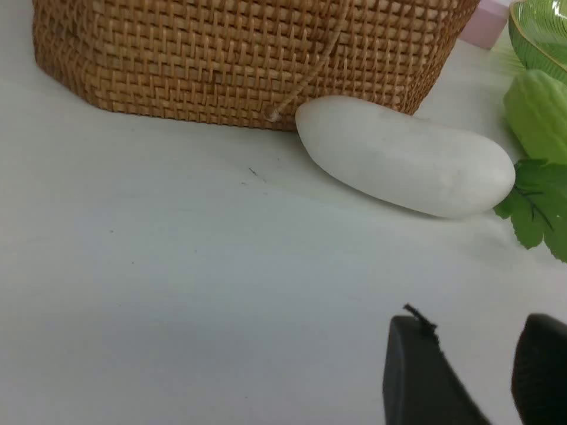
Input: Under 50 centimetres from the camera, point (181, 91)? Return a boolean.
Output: true
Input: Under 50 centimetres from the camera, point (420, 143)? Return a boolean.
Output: true
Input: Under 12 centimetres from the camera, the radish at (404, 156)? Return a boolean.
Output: false
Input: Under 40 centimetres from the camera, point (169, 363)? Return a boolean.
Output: true
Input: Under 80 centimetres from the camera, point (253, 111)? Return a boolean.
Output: true
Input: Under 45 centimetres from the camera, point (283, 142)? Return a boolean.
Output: true
